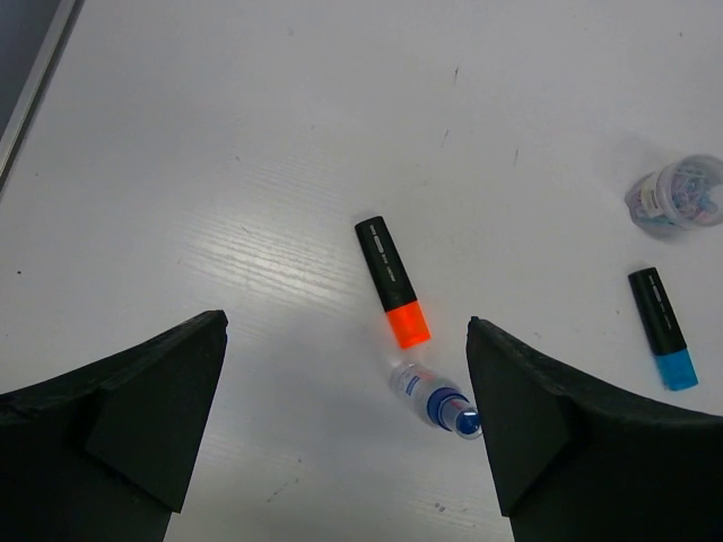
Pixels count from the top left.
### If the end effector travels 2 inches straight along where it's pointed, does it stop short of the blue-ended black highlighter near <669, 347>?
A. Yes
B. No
A

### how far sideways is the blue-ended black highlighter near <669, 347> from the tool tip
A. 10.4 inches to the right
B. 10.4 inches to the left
A

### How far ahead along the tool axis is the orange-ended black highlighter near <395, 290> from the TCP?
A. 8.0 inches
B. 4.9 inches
B

